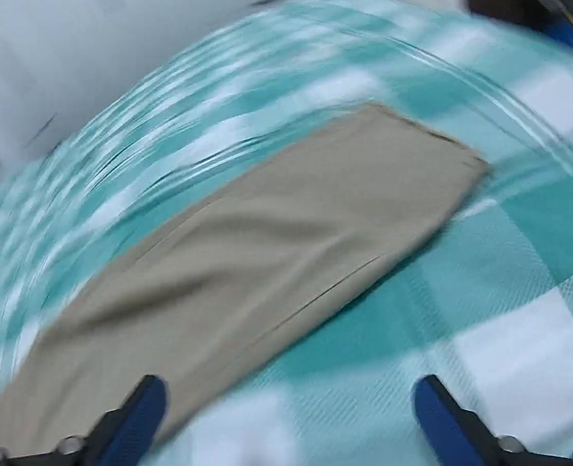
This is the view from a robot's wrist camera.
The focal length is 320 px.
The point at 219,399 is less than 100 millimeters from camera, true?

no

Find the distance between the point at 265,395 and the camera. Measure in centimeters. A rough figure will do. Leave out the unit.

15

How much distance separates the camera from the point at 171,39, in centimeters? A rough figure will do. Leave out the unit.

157

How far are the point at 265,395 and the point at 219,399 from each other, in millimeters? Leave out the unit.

30

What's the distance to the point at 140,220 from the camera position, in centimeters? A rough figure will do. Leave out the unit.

32

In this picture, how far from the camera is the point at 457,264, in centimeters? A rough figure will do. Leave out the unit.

16

